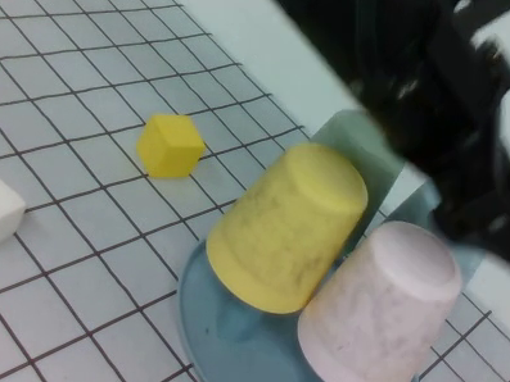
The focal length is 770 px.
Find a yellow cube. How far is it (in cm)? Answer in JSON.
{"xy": [170, 145], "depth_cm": 51.7}
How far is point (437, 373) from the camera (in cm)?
49.5
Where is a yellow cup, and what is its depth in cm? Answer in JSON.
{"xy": [284, 227], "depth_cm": 38.4}
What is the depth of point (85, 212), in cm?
48.0
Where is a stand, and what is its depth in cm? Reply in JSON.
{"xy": [207, 304], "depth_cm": 46.3}
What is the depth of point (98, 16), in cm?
65.0
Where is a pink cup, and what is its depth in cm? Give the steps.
Pixel: (384, 310)
Edges: (332, 277), (432, 344)
Apparent size = √((432 - 332)² + (344 - 277)²) = 120 px
Actual size ≈ 5.7 cm
Distance from the camera = focal length · actual size / apparent size = 770 · 5.7 / 120 = 36.6 cm
